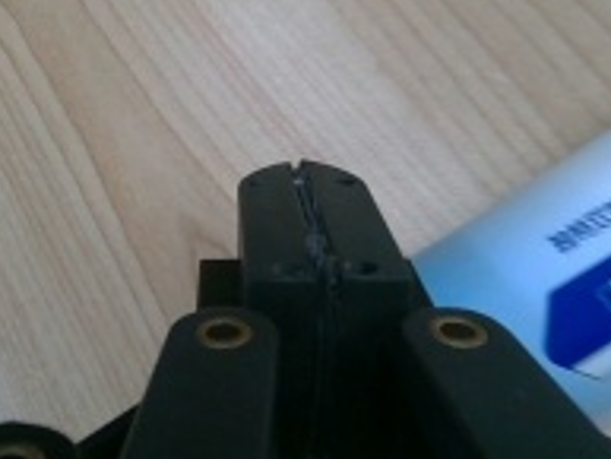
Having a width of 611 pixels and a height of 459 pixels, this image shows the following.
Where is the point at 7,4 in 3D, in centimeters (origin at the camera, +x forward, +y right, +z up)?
(16.6, -7.6, 5.7)

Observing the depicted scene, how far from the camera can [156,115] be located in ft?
0.509

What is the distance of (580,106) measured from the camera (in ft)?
0.501

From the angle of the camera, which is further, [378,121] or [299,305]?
[378,121]

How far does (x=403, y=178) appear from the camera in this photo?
149 mm

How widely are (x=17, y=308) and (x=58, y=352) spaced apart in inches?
0.54

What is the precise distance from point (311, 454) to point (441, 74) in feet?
0.332

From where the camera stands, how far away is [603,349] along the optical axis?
0.355ft

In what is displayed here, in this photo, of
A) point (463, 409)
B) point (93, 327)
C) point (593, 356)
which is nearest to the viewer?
point (463, 409)

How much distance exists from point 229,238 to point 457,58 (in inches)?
2.58

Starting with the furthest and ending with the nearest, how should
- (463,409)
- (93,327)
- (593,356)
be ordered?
1. (93,327)
2. (593,356)
3. (463,409)

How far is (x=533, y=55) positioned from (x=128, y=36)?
0.094 m

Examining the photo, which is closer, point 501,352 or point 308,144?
point 501,352

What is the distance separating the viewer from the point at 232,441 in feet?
0.186

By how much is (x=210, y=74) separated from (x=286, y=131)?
0.077 feet

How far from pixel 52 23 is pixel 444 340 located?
0.441 ft

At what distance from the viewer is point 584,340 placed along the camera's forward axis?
0.352 feet

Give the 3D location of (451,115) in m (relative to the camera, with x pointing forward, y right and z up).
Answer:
(0.153, 0.031, 0.025)

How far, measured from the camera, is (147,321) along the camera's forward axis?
0.466ft

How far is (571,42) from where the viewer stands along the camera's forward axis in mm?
157

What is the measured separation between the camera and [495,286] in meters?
0.110

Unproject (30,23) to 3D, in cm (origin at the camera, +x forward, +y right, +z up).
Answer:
(16.4, -6.9, 5.2)

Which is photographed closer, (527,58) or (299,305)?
(299,305)
